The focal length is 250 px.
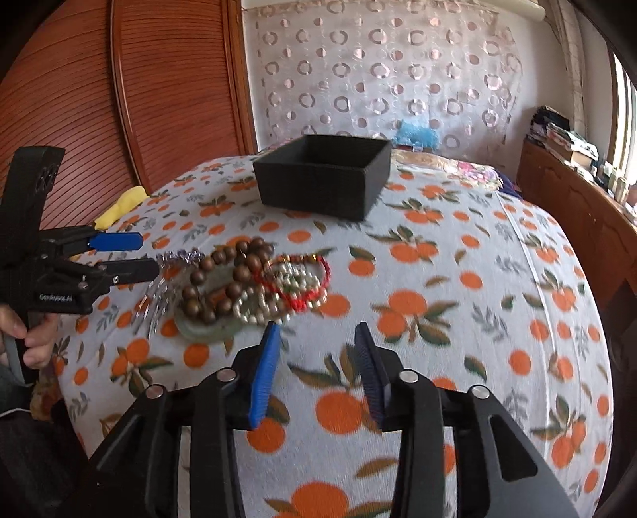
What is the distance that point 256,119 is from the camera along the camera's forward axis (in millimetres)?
2038

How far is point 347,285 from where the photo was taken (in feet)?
0.598

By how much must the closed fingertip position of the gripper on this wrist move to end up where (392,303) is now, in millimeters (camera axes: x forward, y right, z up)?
(37, 52, 12)

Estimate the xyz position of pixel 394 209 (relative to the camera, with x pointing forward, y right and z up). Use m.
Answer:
(0.256, 0.085, 0.065)

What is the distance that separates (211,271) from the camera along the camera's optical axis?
20.5 centimetres

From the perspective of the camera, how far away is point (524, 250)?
19.3cm

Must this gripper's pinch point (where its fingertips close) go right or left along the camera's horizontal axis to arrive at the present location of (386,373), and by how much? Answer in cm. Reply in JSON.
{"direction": "right", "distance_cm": 2.5}

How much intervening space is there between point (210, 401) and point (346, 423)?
0.081 meters

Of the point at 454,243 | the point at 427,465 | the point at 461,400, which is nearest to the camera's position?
the point at 427,465

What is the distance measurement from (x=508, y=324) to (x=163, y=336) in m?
0.261

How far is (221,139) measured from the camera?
1.124 metres

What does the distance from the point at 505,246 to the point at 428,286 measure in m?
0.120

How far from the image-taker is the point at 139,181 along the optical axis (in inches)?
29.29

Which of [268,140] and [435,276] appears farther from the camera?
[268,140]

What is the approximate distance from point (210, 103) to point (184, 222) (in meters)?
1.096

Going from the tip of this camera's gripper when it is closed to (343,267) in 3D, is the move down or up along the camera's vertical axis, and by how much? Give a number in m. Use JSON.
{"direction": "up", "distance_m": 0.037}

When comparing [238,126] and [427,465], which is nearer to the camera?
[427,465]

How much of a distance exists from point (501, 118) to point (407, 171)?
76.17 inches

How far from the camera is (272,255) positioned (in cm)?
21.1

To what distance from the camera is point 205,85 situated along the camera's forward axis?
34.23 inches

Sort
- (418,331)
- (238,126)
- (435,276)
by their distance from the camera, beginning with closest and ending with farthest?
(418,331), (435,276), (238,126)

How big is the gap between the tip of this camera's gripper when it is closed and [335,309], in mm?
41

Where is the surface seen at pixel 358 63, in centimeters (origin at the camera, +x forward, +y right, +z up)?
(144.2, 33.2, 165.5)

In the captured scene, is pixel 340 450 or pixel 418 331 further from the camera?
pixel 418 331

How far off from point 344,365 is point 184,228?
0.807 feet

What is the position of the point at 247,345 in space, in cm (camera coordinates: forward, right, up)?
(15.0, -4.5, -5.0)

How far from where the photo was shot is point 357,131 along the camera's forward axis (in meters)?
1.867
